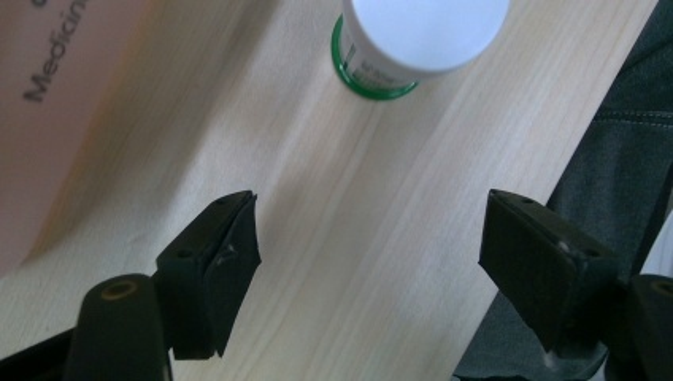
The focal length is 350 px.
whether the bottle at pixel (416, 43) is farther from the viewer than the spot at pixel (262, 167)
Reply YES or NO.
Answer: NO
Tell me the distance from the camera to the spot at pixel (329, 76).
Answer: 13.6 cm
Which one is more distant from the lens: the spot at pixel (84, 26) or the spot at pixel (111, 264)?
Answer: the spot at pixel (111, 264)
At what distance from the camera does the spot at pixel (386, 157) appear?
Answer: 14.3 cm
